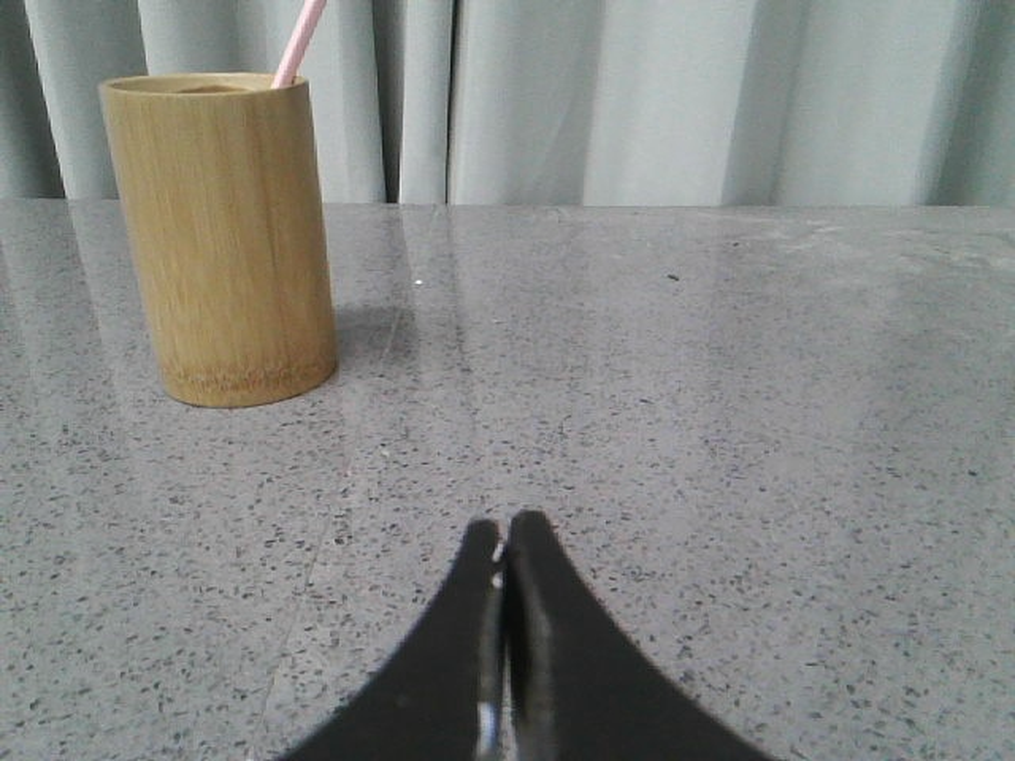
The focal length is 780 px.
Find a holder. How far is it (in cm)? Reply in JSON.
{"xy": [224, 238], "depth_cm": 30.1}
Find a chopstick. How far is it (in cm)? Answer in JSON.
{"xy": [298, 42], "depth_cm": 33.4}
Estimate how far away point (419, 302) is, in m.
0.458
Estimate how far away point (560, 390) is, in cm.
35.5
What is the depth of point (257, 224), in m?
0.304
